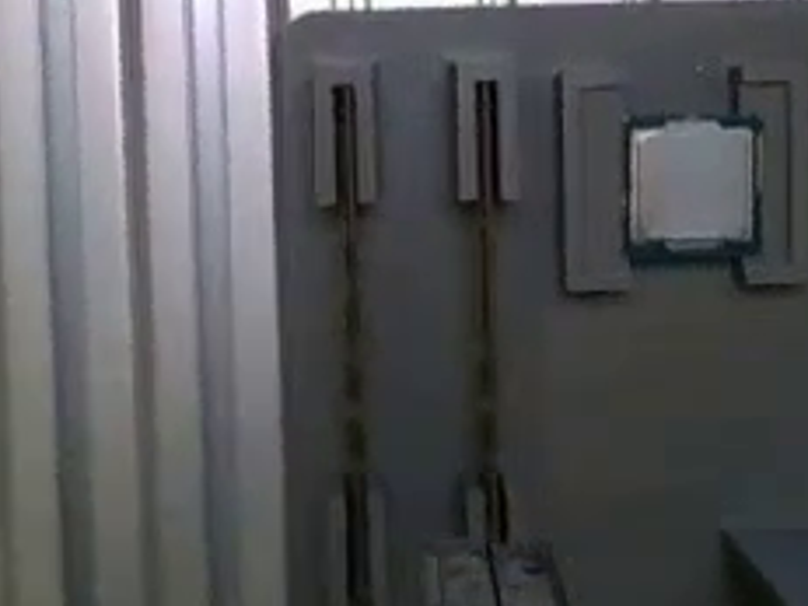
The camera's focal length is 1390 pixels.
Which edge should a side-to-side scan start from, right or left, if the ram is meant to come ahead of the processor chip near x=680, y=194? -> Left
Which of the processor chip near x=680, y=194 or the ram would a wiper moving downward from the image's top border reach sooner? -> The processor chip
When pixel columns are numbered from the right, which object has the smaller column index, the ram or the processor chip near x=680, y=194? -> The processor chip
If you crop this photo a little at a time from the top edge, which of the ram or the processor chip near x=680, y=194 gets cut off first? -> The processor chip
